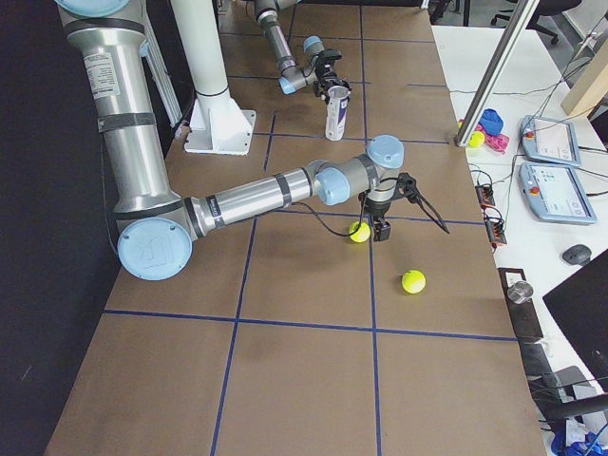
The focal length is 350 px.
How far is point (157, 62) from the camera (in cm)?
121.7
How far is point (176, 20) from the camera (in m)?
1.09
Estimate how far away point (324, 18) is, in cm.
206.1
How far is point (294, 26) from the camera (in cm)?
200.3
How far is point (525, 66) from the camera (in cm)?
196.4
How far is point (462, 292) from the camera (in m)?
1.07
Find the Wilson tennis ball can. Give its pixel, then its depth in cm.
(338, 95), 134.5 cm
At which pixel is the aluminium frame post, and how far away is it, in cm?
(522, 16), 102.0 cm
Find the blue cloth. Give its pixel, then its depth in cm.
(492, 123), 164.8 cm
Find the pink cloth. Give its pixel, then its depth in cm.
(500, 142), 157.7 cm
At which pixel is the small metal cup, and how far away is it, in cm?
(522, 292), 108.1 cm
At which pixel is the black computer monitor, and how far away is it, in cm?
(579, 305), 88.2 cm
